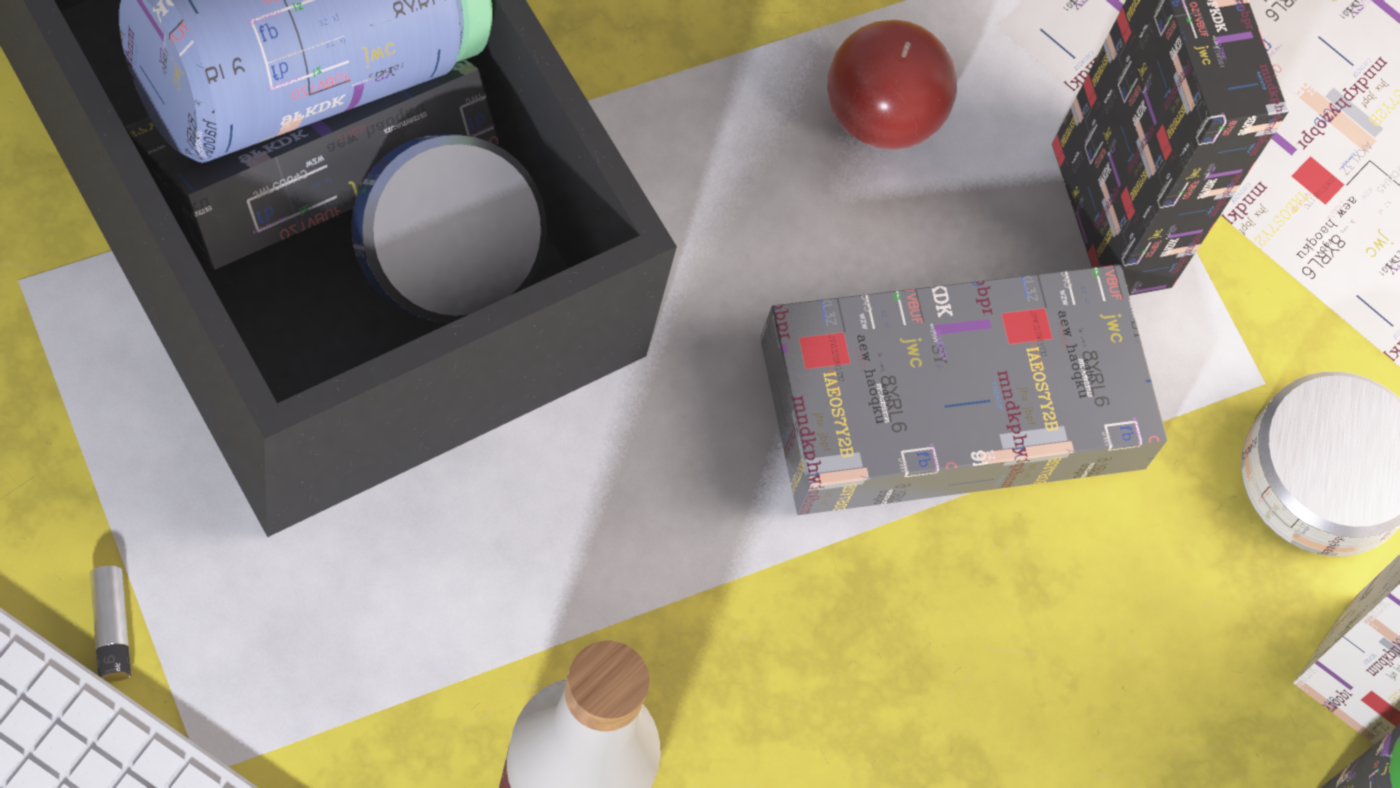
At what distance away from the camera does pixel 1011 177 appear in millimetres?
1416

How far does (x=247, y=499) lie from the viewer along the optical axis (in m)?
1.295

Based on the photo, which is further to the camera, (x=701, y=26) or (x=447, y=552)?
(x=701, y=26)

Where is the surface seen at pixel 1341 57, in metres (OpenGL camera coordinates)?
(0.332, 0.174, -1.469)

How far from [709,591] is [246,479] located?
0.218 meters

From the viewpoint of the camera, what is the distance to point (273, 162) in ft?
4.168

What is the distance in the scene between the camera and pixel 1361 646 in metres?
1.261

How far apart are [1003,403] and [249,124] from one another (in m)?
0.371

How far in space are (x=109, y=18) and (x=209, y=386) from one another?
23.3 cm

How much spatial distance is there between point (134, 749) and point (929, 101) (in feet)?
1.586

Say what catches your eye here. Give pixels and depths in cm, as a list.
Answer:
- bottle [587, 727]: 105.4 cm
- box [1166, 133]: 127.8 cm

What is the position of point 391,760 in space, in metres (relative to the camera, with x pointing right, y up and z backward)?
(-0.137, -0.163, -1.259)

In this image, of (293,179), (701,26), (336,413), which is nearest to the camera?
(336,413)

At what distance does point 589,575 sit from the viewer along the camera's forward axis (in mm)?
1305

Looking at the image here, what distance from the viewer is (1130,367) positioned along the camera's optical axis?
1.339 meters

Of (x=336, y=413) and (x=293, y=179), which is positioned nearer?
(x=336, y=413)

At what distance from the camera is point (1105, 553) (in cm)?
134.3

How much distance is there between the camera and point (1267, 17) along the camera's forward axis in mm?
1472
